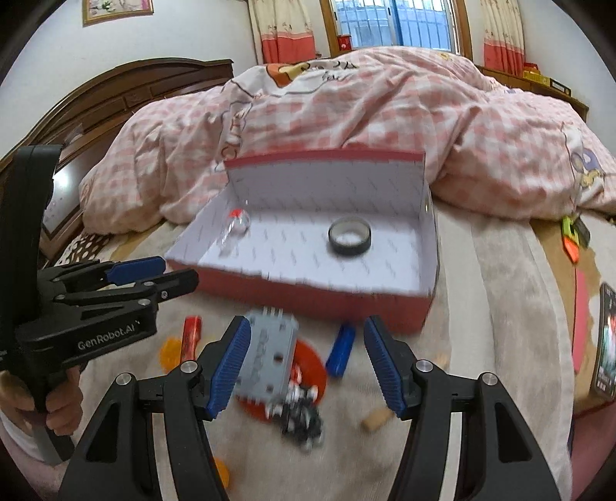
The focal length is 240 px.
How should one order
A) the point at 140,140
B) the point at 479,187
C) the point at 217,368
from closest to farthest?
the point at 217,368 < the point at 479,187 < the point at 140,140

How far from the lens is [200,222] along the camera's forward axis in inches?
11.48

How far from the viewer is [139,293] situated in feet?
0.36

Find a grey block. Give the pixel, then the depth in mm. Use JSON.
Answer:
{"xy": [270, 358], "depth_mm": 150}

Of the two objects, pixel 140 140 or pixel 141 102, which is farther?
pixel 141 102

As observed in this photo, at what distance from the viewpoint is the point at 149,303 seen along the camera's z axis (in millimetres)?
100

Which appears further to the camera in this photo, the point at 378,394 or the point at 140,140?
the point at 140,140

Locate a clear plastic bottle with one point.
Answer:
(233, 227)

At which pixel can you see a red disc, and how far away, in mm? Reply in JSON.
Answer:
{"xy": [308, 370], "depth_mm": 159}

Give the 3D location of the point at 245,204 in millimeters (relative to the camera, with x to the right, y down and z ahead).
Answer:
(-99, -87, 359)

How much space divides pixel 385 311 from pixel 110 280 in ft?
0.71

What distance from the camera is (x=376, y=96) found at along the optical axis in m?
0.24

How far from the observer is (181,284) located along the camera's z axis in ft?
0.49

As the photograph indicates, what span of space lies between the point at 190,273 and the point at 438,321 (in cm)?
20.6

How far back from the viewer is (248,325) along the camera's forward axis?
0.11 m

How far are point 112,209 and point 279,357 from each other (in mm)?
488

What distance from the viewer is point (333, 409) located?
150 millimetres

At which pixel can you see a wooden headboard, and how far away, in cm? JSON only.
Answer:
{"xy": [135, 100], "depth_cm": 80.6}

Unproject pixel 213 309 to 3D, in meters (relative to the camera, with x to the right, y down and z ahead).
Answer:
(-0.103, 0.055, 0.237)

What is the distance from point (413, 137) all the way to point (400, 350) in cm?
25.9

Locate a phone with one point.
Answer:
[606,339]

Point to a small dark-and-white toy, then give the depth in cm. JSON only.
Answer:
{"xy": [300, 416], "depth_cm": 13.0}

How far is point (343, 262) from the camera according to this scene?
0.25 m
